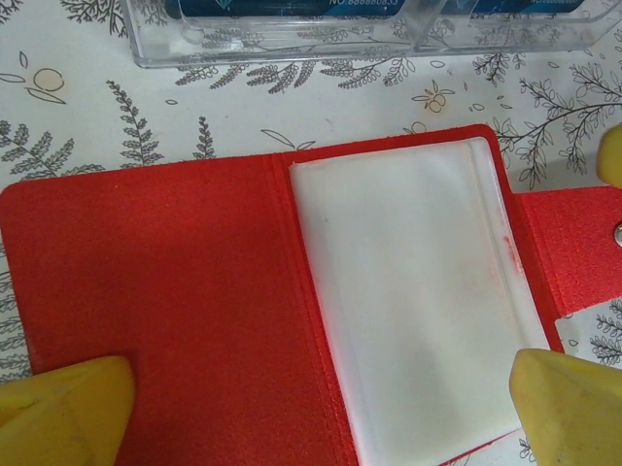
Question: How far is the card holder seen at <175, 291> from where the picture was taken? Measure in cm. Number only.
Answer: 10.6

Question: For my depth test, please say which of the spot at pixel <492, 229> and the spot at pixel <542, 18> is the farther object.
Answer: spot at pixel <542, 18>

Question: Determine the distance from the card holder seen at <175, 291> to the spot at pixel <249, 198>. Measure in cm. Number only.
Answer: 3.5

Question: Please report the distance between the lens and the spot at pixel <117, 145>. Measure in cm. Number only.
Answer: 11.0

